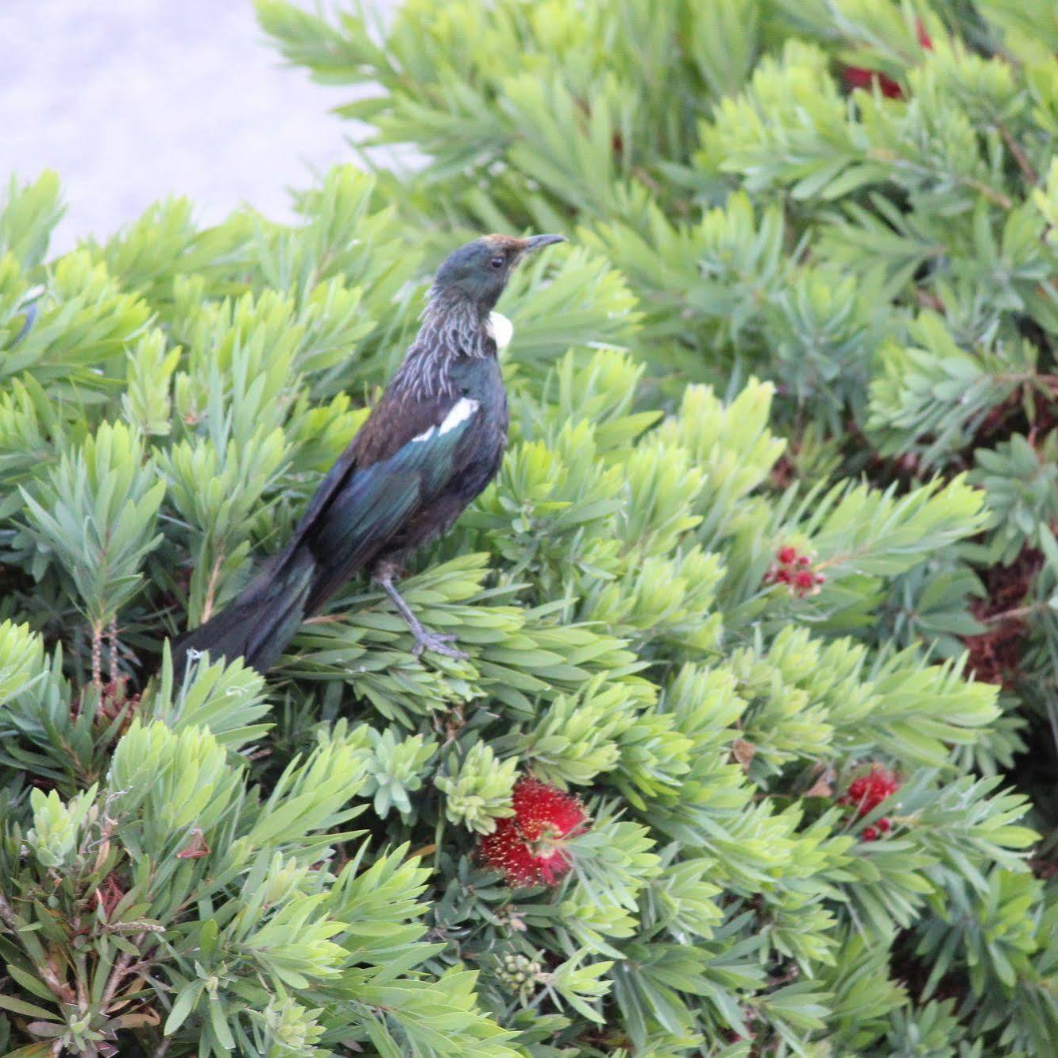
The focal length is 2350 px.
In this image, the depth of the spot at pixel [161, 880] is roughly 1.03 meters.
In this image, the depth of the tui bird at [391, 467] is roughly 1.23 meters.
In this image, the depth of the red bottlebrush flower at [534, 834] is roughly 1.14 meters.
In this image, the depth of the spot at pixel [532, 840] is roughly 1.14 meters.
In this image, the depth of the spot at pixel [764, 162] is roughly 1.67 meters.
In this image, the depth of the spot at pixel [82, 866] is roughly 1.02 meters.
